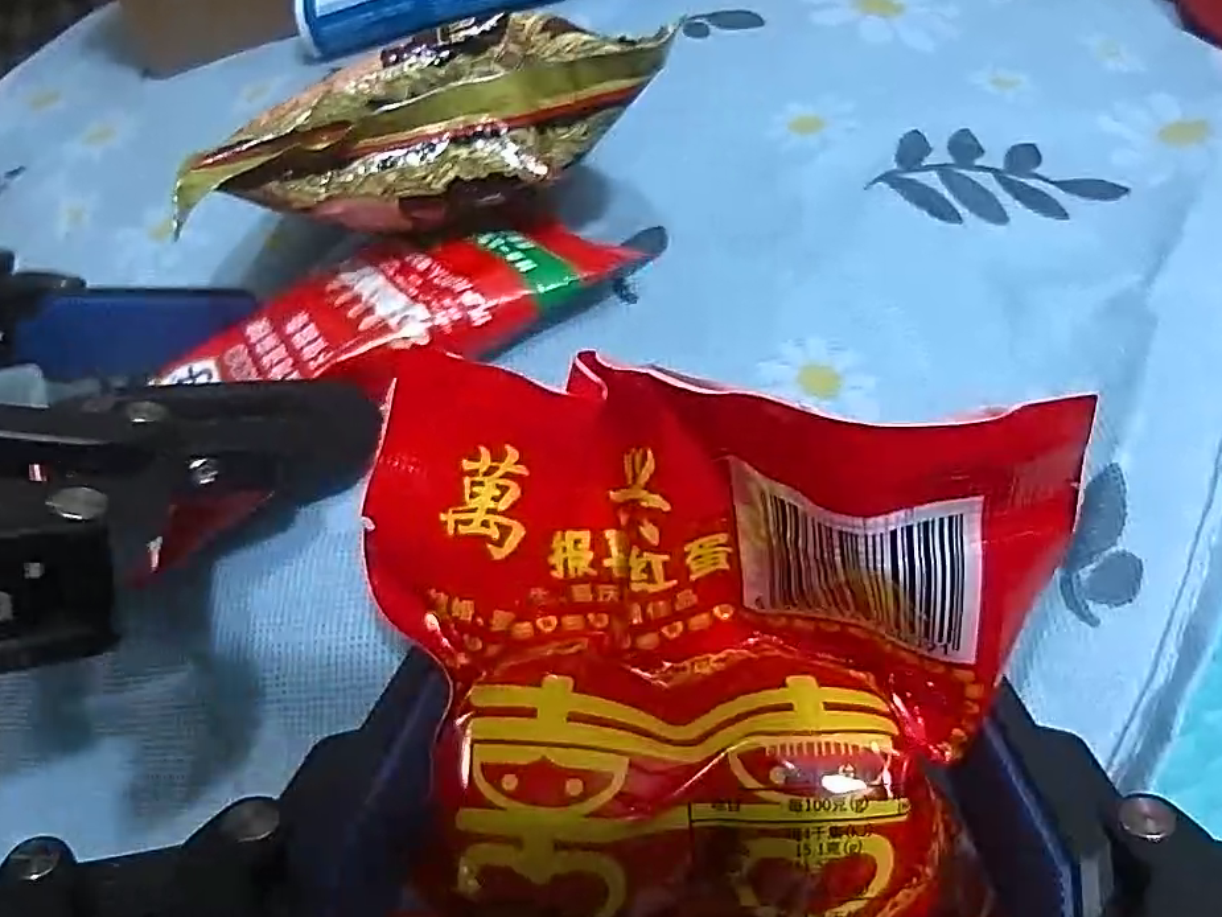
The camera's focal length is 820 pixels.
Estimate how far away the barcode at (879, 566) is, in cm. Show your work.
Physical span: about 2.7 cm
Endpoints: (742, 543), (980, 583)
Span in pixels = sqrt((980 - 742)^2 + (583 - 543)^2) = 241 px
Depth = focal length * physical span / span in pixels = 820 * 2.7 / 241 = 9.2 cm
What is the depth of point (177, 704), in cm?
11.7
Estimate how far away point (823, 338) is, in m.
0.154
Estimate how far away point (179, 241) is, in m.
0.188
